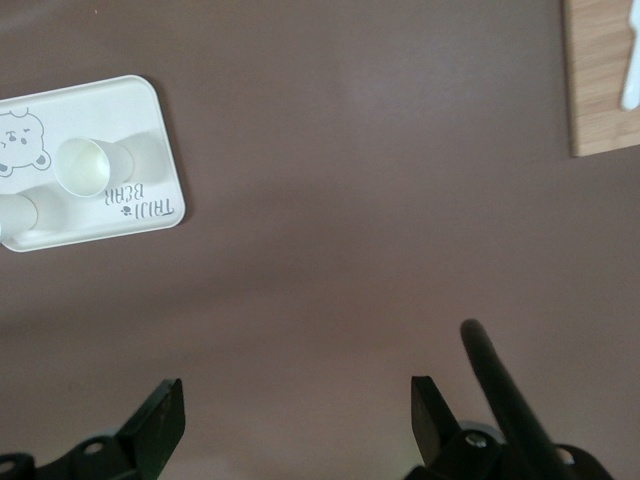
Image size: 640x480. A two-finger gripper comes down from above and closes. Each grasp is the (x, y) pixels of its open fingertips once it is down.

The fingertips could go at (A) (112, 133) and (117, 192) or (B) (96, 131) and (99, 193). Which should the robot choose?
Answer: A

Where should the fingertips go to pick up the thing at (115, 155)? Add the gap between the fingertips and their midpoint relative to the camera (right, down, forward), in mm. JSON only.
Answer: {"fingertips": [[113, 132], [119, 194]], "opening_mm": 87, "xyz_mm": [-295, -112, 552]}

